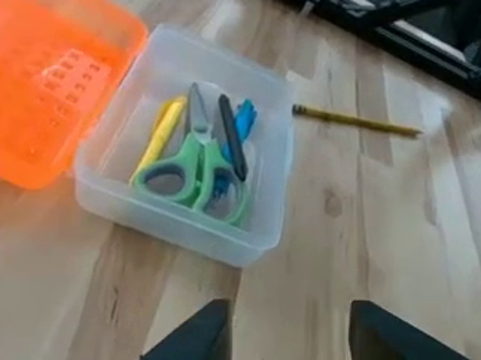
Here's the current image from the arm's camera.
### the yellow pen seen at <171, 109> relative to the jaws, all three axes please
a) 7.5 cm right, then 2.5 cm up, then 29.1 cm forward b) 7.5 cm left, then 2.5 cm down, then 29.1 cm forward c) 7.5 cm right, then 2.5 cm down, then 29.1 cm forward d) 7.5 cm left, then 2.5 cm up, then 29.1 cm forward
d

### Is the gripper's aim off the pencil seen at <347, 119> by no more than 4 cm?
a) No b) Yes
a

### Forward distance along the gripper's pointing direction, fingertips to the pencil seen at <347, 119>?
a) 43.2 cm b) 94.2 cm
a

